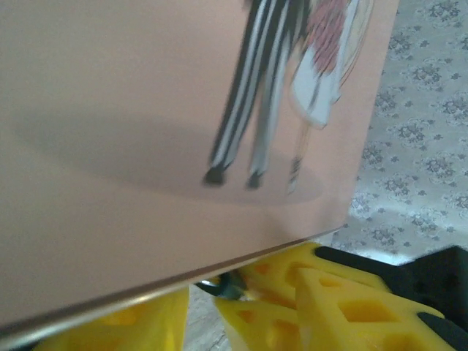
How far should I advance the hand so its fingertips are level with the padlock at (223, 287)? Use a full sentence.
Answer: Along where the gripper points, the separation between its tips and the padlock at (223, 287) is 1.0 cm.
